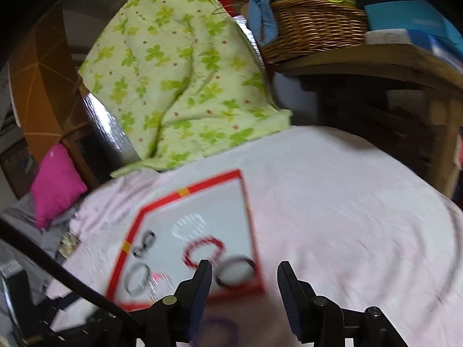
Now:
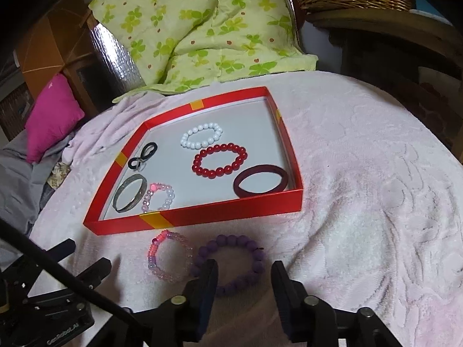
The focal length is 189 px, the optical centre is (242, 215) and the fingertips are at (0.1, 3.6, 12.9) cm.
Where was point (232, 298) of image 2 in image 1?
out of view
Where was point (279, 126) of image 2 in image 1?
[248, 215]
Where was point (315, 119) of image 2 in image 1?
[285, 195]
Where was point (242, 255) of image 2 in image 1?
[224, 332]
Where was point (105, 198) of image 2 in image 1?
[118, 282]
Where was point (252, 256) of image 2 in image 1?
[231, 333]
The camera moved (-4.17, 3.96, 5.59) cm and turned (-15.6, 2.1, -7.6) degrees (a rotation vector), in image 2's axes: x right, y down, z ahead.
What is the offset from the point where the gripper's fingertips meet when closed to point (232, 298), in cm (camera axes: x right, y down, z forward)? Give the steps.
Same point in image 1: out of view, so can't triangulate
Depth by eye: about 13.4 cm
Right of the camera: about -0.8 cm
Down from the camera: about 6.3 cm
From the fingertips = (right, down, depth) - fingertips = (-0.8, 6.3, 13.4) - (0.1, 3.6, 12.9) = (-0.9, 2.7, 0.5) cm
Is that point where the fingertips would close? no
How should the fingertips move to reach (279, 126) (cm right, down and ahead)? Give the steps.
Same point in image 1: (248, 215)
Lens distortion: too large to triangulate
Depth by eye: about 22.5 cm
Right of the camera: about 4.8 cm
Down from the camera: about -11.6 cm
From the fingertips = (right, down, depth) - fingertips = (4.8, -11.6, 22.5) - (0.1, 3.6, 12.9) = (4.7, -15.2, 9.6) cm
Is that point where the fingertips would close? no
